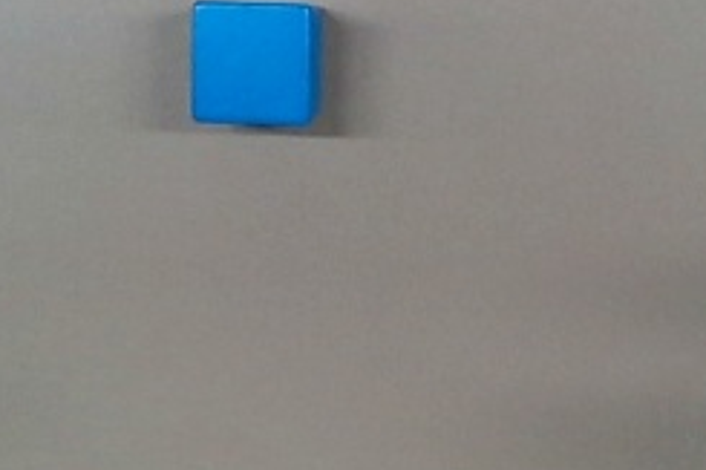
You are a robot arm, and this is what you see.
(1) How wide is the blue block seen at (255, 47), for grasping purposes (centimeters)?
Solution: 5 cm.
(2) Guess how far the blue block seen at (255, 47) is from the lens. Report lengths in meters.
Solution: 0.45 m.
